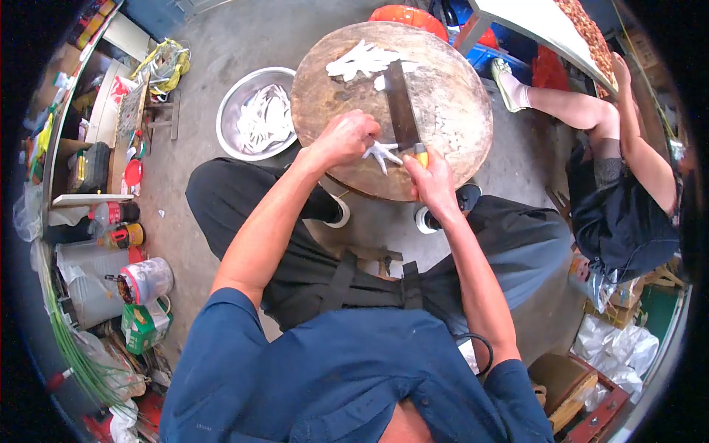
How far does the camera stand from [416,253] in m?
0.781

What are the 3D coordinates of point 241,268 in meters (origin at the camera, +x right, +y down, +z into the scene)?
(-0.148, 0.054, 0.271)

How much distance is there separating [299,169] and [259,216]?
8.5 centimetres

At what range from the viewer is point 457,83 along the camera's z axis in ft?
1.374

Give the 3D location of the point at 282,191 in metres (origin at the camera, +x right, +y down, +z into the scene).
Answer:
(-0.097, -0.049, 0.298)

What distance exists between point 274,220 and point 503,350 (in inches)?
14.99

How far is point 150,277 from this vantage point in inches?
24.15

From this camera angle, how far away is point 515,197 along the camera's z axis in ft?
2.536

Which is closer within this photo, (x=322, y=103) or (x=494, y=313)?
(x=494, y=313)

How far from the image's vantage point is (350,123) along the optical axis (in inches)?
12.70

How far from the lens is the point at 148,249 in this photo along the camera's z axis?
761 mm

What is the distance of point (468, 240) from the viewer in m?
0.306

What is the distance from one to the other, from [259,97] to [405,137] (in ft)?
2.056

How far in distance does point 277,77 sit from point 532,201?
118.7 centimetres

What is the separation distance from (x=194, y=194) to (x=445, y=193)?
0.385 m

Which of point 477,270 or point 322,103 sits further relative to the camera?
point 322,103

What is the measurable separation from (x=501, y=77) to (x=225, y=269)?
0.962m

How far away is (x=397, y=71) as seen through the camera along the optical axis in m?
0.333

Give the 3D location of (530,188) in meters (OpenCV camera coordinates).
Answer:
(0.801, -0.173, 0.779)

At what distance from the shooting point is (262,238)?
0.936 feet
